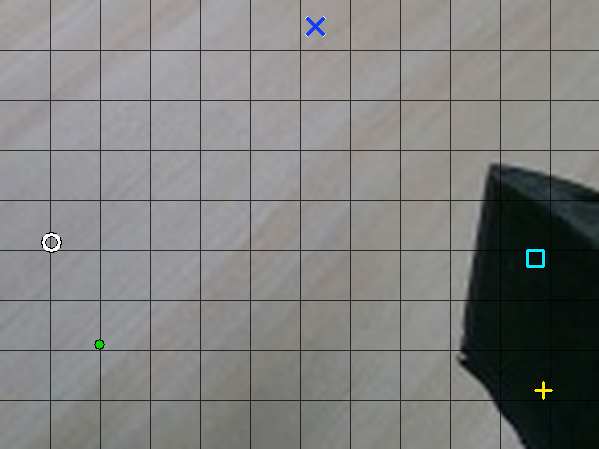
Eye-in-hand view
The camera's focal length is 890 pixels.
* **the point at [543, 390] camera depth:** 9.6 cm
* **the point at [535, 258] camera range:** 9.7 cm
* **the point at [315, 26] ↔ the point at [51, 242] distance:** 8.1 cm
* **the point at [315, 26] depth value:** 20.0 cm
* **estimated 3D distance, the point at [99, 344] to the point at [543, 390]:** 7.9 cm
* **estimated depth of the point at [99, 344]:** 15.0 cm
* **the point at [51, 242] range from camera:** 15.6 cm
